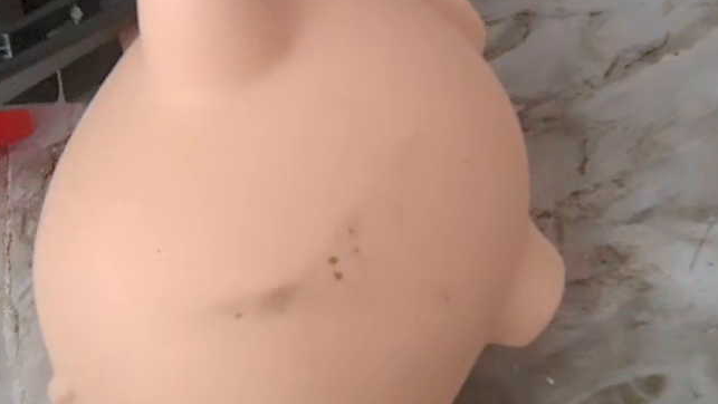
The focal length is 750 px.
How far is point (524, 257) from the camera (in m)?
0.149
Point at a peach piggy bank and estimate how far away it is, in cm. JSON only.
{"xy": [295, 249], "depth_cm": 12.1}
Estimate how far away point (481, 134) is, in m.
0.133
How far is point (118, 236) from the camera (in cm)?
12.6
